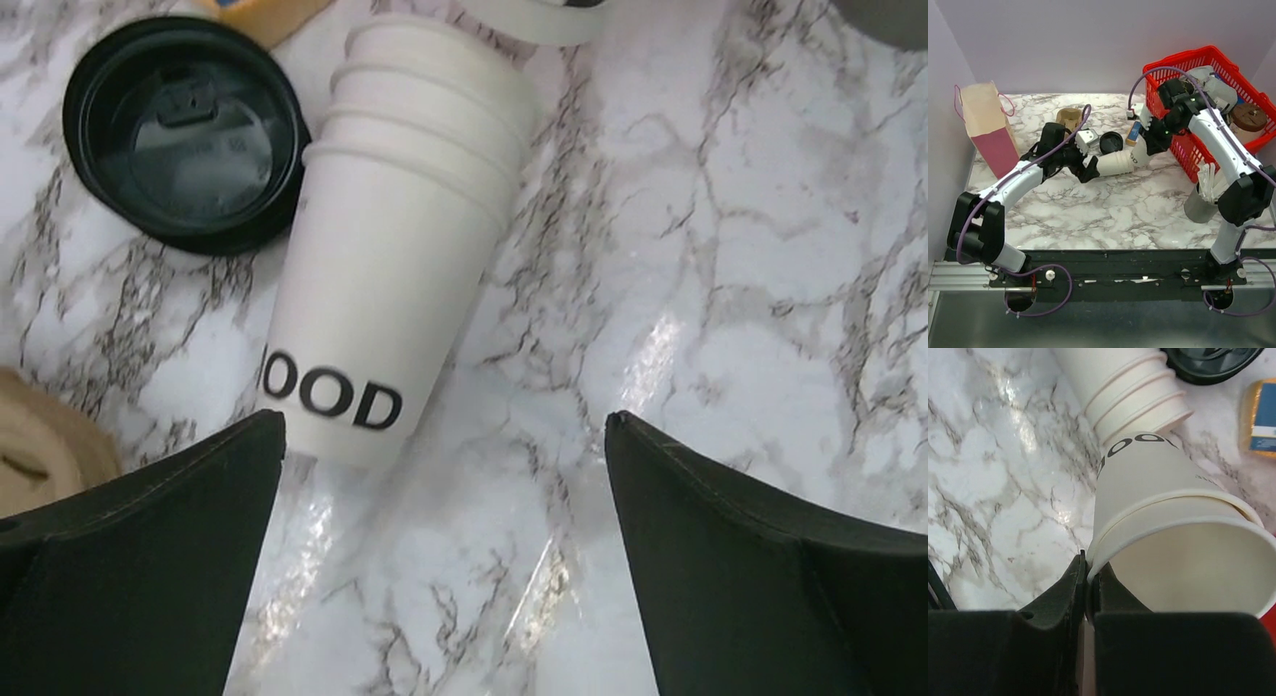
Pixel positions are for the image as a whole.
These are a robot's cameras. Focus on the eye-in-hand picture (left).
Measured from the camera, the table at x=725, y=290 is 29.4 centimeters away.
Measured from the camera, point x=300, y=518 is 26.0 centimeters away.
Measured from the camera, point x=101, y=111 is 23.1 centimeters away.
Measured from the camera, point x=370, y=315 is 20.3 centimeters away.
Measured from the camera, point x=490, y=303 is 28.2 centimeters away.
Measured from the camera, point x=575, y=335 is 28.3 centimeters away.
